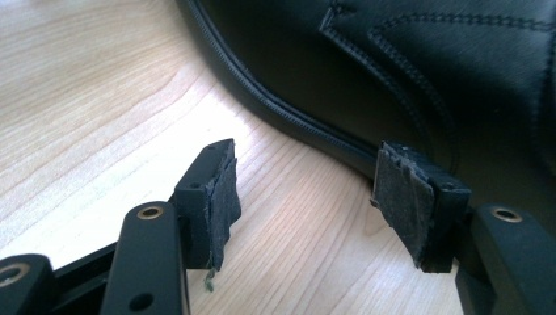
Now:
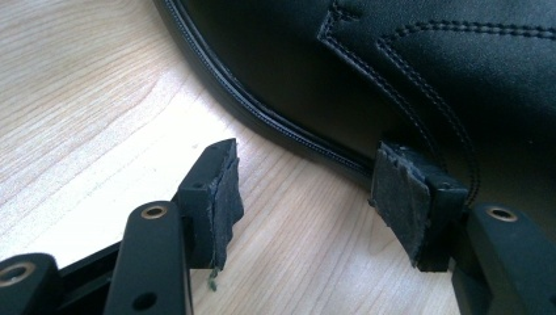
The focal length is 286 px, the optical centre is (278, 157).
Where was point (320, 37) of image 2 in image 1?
[322, 29]
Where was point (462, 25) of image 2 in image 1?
[438, 16]
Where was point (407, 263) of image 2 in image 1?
[399, 246]
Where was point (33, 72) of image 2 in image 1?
[70, 59]
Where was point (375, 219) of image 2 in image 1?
[370, 205]
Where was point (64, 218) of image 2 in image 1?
[90, 184]
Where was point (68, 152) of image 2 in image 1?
[97, 128]
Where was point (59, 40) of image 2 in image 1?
[94, 33]
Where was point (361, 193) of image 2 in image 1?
[358, 179]
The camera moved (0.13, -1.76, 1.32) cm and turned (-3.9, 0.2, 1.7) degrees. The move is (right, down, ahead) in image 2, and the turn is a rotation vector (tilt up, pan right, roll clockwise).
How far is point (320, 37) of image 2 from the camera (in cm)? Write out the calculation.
Match in image 1: (322, 29)
Lens distortion: small
With the camera's turn undone = (322, 29) rotated by (3.9, -0.2, -1.7) degrees = (318, 4)
Disparity in y = 4 - 37 = -33 px
Pixels from centre = 4 - 157 = -153 px
Depth = (focal length * move down - pixels from centre * move ahead) / disparity = (286 * (-1.76) - (-153) * 1.32) / (-33) = (-503.36 - (-201.96)) / (-33) = -301.4 / (-33) = 9.1 cm
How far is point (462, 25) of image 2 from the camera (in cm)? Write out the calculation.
Match in image 1: (438, 16)
Lens distortion: small
With the camera's turn undone = (438, 16) rotated by (3.9, -0.2, -1.7) degrees = (438, -14)
Disparity in y = -14 - 25 = -39 px
Pixels from centre = -14 - 157 = -171 px
Depth = (focal length * move down - pixels from centre * move ahead) / disparity = (286 * (-1.76) - (-171) * 1.32) / (-39) = (-503.36 - (-225.72)) / (-39) = -277.64 / (-39) = 7.1 cm
